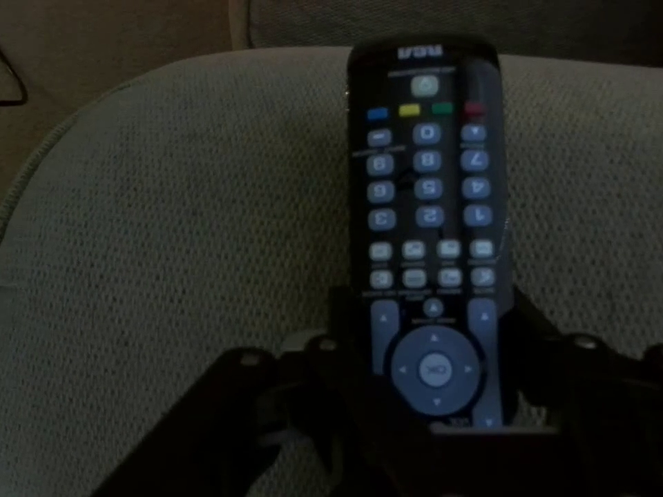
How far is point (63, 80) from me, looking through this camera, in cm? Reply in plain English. Along the camera's viewing axis, point (63, 80) is 89.7 centimetres out.
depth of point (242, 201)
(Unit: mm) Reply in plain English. The z-distance from the camera to point (242, 201) is 189 millimetres.
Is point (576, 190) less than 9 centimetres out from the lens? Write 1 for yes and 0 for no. 0
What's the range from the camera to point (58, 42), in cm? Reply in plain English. Looking through the camera, point (58, 42) is about 89.5 centimetres away.
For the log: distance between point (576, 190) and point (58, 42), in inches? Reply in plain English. The straight-line distance between point (576, 190) and point (58, 42) is 38.3 inches.
